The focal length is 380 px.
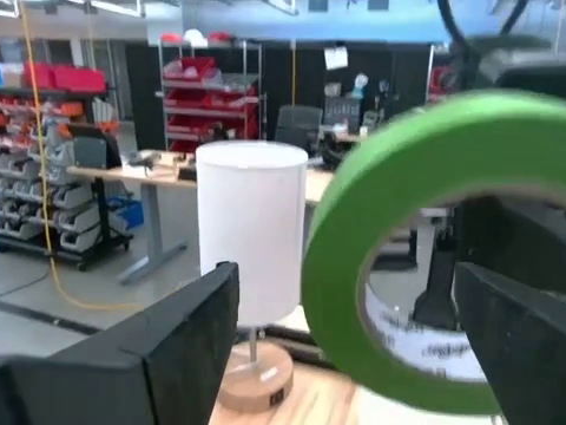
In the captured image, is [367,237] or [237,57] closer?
[367,237]

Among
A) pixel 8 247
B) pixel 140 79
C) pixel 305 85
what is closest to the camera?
pixel 8 247

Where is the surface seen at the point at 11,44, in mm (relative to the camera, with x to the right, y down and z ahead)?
(-3113, -1935, 4673)

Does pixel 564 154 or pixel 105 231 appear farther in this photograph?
pixel 105 231

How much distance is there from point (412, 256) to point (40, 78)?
9.998ft

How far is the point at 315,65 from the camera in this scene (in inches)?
188.38

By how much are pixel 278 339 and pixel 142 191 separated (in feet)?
7.614

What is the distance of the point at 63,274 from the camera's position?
9.251 feet

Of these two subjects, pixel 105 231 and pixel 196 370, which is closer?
pixel 196 370

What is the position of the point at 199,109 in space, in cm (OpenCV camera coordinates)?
(-107.0, -134.7, 510.9)

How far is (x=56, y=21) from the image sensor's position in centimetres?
512.0

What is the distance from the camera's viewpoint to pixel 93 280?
2.757 metres

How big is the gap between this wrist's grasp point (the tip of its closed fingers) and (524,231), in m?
0.090

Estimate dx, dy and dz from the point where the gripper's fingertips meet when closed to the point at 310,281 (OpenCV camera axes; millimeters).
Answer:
(-11, 1, 11)

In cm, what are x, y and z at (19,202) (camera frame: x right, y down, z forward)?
(-193.3, -7.3, 297.4)

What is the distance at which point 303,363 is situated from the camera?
0.729 metres

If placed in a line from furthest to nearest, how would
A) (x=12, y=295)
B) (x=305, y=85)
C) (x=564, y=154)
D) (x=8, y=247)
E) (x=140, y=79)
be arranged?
(x=140, y=79)
(x=305, y=85)
(x=8, y=247)
(x=12, y=295)
(x=564, y=154)

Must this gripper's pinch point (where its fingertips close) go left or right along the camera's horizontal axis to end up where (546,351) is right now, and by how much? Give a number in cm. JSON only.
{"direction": "right", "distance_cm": 3.0}

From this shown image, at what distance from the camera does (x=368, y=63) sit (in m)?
4.575

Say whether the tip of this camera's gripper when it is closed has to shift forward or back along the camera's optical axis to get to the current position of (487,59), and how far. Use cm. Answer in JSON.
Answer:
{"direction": "forward", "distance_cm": 11.1}

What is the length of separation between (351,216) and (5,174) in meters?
3.438

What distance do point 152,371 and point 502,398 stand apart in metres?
0.075

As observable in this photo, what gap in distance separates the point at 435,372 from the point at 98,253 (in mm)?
3253

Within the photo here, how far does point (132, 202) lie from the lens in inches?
146.40

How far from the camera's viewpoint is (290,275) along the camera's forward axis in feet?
1.872

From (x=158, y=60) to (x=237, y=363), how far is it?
5.324 metres

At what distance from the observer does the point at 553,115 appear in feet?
0.284
